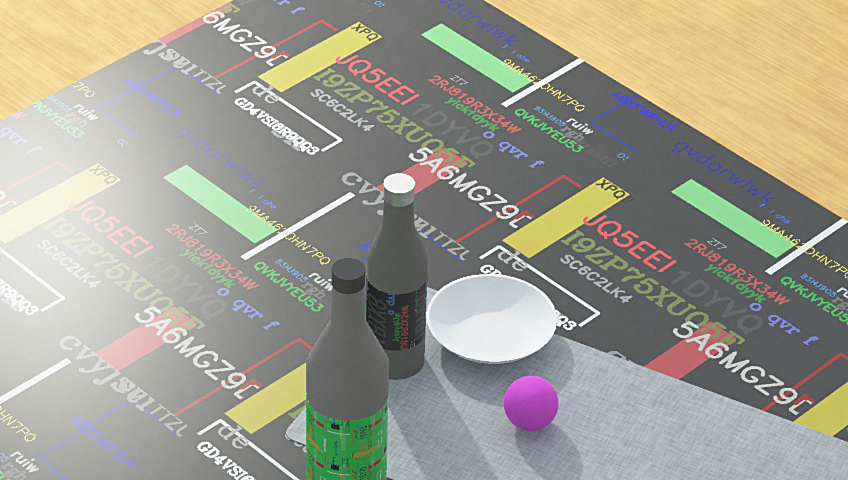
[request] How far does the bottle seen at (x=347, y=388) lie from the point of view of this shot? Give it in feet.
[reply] 8.3
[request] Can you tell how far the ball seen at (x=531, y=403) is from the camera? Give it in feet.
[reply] 8.9
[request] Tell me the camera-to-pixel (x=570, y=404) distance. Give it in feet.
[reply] 9.2
